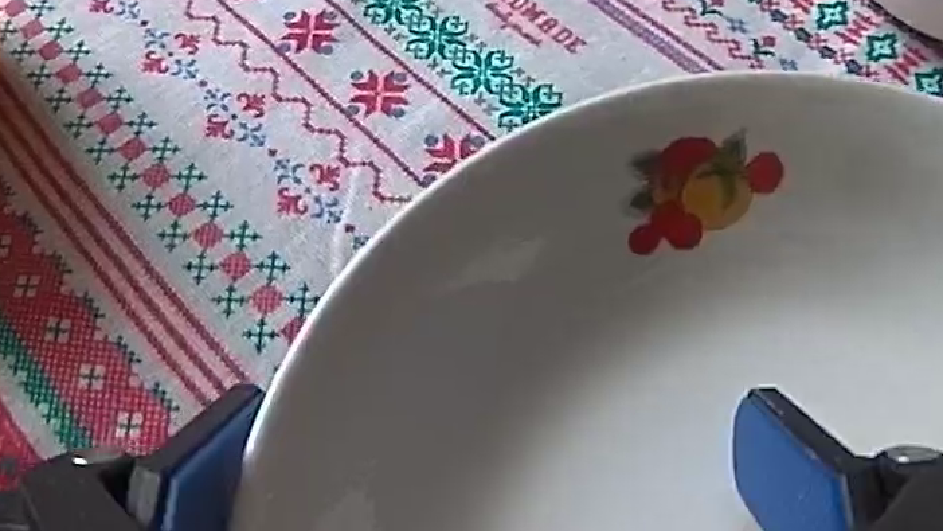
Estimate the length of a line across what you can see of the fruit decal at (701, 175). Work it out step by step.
Physical size ≈ 1.6 cm
Edge pixels: (697, 138), (709, 230)
Apparent size = √((709 − 697)² + (230 − 138)²) = 93 px
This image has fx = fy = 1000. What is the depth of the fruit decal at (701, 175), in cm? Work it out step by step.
Depth = focal length × physical size ÷ apparent size = 1000 × 1.6 ÷ 93 = 17.2 cm
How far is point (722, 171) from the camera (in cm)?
16.7
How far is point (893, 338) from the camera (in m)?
0.17
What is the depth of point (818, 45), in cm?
27.3
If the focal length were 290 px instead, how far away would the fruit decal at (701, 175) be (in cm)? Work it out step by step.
Depth = focal length × physical size ÷ apparent size = 290 × 1.6 ÷ 93 = 5.0 cm
